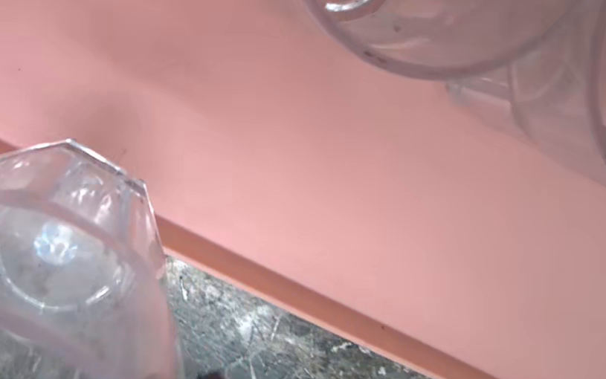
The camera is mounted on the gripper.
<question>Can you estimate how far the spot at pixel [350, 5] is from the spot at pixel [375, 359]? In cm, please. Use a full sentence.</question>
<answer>The distance of the spot at pixel [375, 359] from the spot at pixel [350, 5] is about 15.6 centimeters.</answer>
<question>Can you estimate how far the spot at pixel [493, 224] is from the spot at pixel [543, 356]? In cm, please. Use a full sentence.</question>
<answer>The distance of the spot at pixel [543, 356] from the spot at pixel [493, 224] is about 6.9 centimeters.</answer>
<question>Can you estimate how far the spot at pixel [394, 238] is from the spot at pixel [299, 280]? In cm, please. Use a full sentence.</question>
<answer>The distance of the spot at pixel [299, 280] from the spot at pixel [394, 238] is about 4.6 centimeters.</answer>
